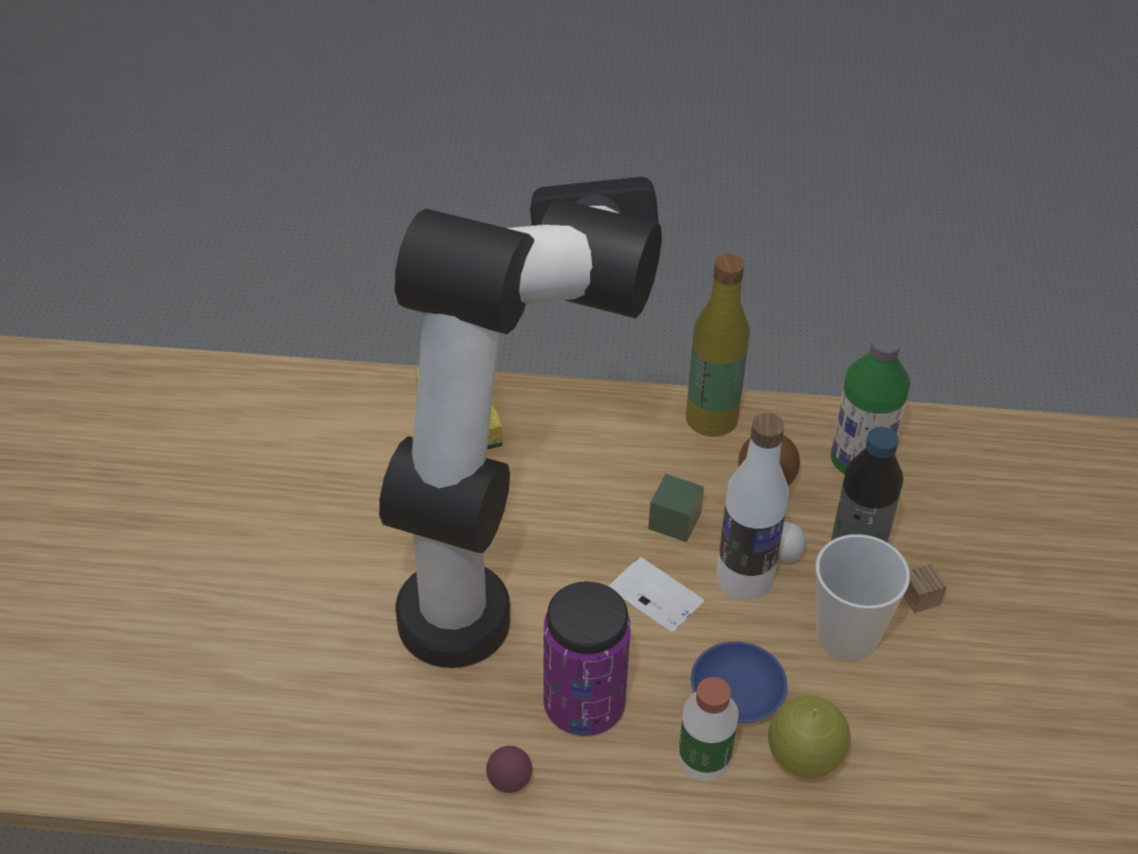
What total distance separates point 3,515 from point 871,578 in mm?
913

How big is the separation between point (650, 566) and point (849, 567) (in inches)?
8.23

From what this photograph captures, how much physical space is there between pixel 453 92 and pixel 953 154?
3.357 feet

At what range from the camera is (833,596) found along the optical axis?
150.1cm

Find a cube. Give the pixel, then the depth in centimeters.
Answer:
(675, 508), 165.4 centimeters

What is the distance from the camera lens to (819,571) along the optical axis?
154.1cm

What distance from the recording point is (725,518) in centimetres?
157.3

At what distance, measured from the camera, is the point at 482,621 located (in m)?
1.562

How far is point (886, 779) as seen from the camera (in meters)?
1.488

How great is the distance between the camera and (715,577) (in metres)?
1.648

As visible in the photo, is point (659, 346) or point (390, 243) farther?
point (390, 243)

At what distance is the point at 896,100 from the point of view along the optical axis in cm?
328.9

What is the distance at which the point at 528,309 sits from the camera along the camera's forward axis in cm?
283.8

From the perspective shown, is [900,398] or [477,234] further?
[900,398]

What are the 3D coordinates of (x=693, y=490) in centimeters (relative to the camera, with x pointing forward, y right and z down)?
(167.1, 13.1, 6.6)

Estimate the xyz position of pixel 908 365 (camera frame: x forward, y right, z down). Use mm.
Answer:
(2753, 590, -106)

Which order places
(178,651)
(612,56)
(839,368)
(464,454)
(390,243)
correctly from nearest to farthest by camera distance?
(464,454), (178,651), (839,368), (390,243), (612,56)

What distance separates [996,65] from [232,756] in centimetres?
249.2
